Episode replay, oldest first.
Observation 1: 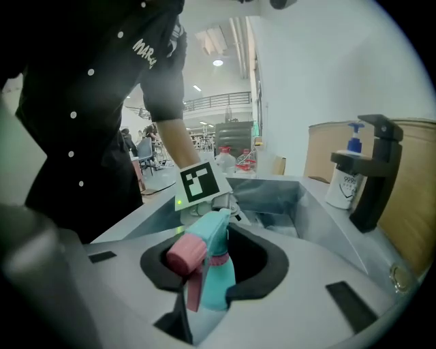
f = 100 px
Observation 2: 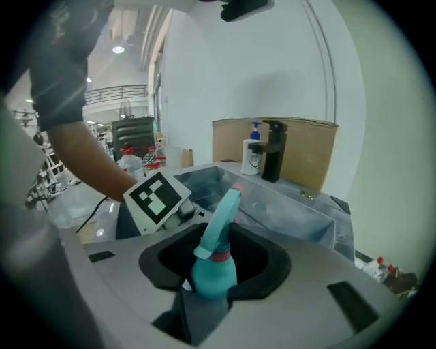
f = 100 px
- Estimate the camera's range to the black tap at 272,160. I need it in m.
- 0.29 metres
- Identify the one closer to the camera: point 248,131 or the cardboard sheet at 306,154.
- the cardboard sheet at 306,154
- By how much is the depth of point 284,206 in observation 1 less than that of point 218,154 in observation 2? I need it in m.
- 0.36 metres
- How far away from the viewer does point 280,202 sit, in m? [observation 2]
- 0.25 metres
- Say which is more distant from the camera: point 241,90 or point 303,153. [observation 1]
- point 241,90
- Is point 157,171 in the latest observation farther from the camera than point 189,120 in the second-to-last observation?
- no
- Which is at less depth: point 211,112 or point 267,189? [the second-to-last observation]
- point 267,189
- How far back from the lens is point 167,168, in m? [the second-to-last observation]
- 2.86 metres
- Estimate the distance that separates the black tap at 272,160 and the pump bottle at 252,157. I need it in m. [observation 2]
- 0.07 metres
